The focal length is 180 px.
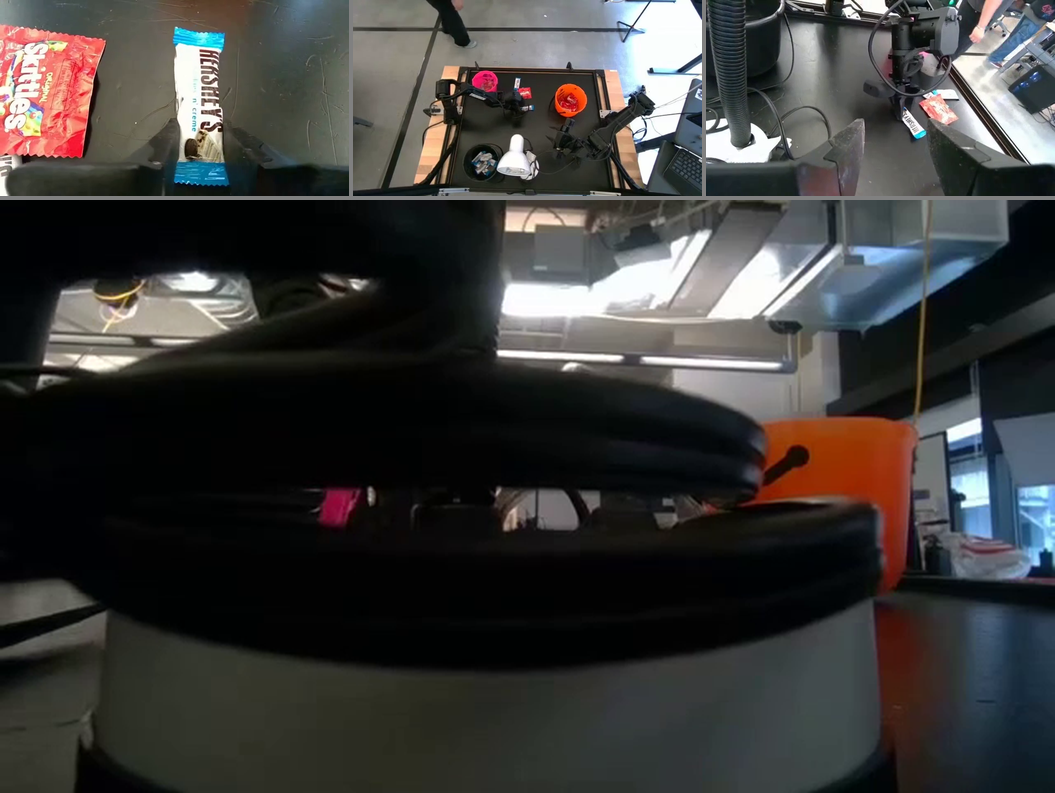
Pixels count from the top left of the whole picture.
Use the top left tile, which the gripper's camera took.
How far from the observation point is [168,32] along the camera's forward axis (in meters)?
0.11

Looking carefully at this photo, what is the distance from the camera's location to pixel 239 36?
0.372 ft

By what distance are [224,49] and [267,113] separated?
0.05m

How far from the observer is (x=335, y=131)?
0.10 metres

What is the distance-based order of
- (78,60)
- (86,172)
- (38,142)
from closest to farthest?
1. (86,172)
2. (38,142)
3. (78,60)

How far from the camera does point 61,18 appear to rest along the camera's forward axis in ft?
0.38

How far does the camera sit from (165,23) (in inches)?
4.55

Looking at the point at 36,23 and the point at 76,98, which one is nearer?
the point at 76,98

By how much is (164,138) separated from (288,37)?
10.3cm

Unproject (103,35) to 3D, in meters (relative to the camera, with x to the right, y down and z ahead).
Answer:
(-0.046, -0.042, 0.113)

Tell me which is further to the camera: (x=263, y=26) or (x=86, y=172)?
(x=263, y=26)

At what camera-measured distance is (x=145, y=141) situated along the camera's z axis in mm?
97

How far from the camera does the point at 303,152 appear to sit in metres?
0.10

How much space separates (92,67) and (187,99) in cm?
5.9

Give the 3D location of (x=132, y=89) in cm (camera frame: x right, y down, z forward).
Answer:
(-2.6, -0.6, 10.4)

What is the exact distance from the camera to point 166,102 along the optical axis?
0.335 feet

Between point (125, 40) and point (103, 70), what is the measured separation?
2.4 centimetres
